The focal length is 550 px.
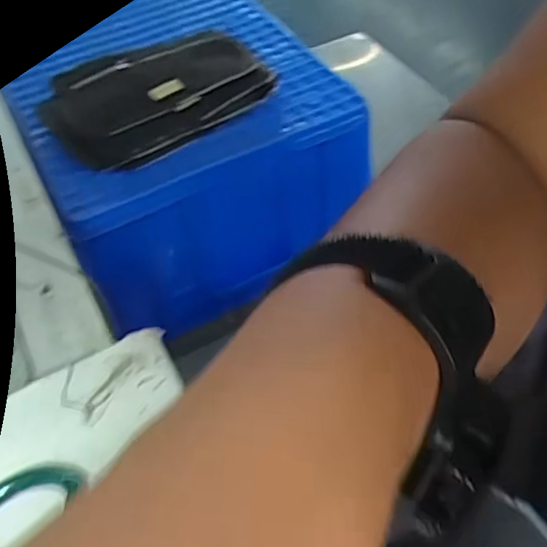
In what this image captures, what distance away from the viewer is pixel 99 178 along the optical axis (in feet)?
1.703

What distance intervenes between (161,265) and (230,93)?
7.55 inches

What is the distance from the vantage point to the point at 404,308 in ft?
0.431

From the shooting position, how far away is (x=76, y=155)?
50.9 cm

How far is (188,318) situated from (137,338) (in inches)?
12.79

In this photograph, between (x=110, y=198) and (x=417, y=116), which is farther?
(x=417, y=116)

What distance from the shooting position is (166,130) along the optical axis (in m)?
0.509

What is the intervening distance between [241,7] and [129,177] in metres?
0.298

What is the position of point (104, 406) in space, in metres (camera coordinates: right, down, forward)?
(-0.090, 0.070, 0.291)

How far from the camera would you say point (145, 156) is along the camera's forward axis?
51.3 cm

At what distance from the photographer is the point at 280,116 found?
1.811ft

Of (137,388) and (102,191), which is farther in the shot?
(102,191)

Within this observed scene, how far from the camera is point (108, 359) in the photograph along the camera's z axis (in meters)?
0.305

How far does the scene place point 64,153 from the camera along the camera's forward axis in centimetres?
51.2

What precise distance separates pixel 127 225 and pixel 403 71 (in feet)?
1.926

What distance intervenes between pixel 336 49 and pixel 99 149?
63.6 cm

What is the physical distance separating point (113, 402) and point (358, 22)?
2.137m

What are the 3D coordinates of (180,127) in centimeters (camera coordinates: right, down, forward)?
(-8.7, -13.6, 51.2)

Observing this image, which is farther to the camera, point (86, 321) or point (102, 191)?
point (102, 191)

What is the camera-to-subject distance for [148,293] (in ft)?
1.971

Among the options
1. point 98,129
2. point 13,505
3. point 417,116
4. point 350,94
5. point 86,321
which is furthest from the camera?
point 417,116

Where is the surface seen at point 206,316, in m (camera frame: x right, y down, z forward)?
(-0.080, 0.051, 0.649)

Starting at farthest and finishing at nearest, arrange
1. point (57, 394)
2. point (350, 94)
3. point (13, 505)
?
point (350, 94) → point (57, 394) → point (13, 505)
